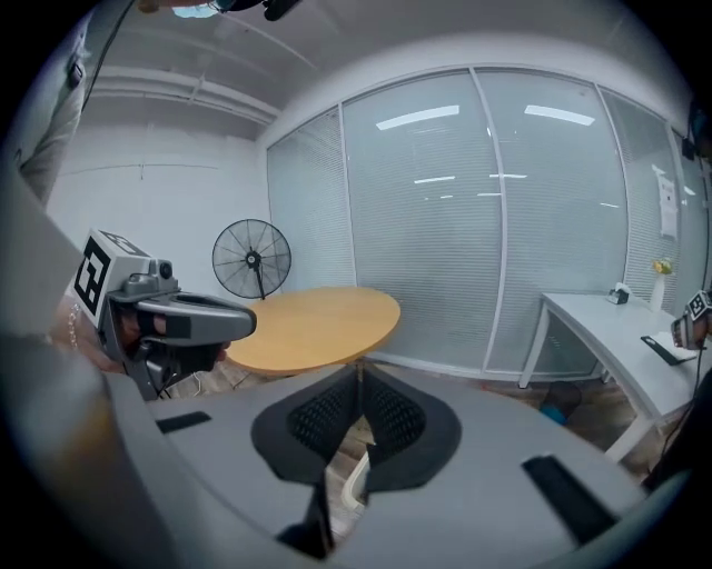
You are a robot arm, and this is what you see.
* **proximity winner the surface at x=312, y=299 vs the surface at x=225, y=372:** the surface at x=312, y=299
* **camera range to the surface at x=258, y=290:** 1662mm
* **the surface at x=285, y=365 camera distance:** 482mm
